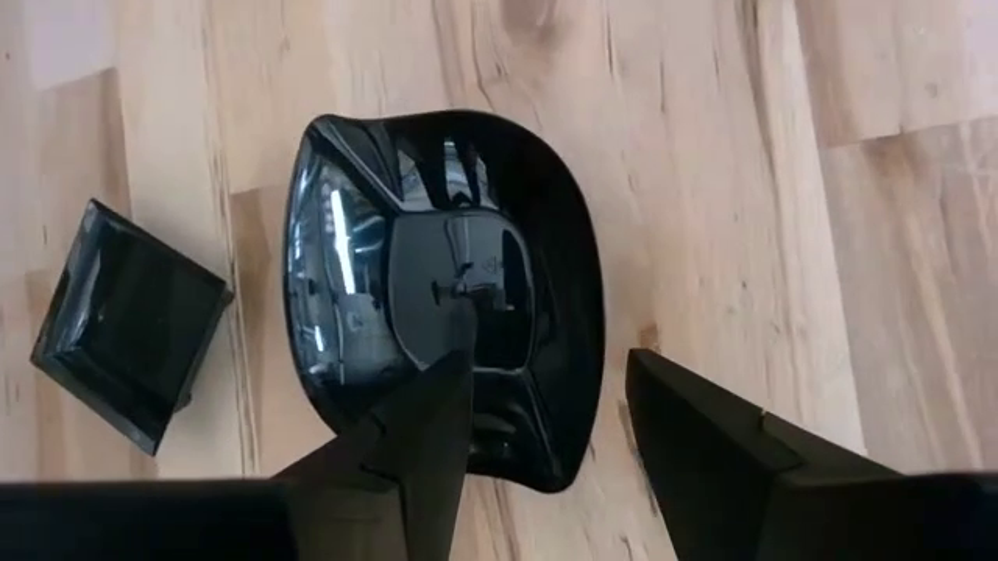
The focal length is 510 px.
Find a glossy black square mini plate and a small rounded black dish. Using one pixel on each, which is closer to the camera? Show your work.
Glossy black square mini plate: pixel (141, 303), depth ≈ 16.2 cm
Small rounded black dish: pixel (438, 223), depth ≈ 12.8 cm
Depths: 12.8 < 16.2
Closer: small rounded black dish
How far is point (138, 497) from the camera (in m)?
0.034
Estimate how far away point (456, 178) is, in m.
0.125
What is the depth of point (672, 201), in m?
0.133
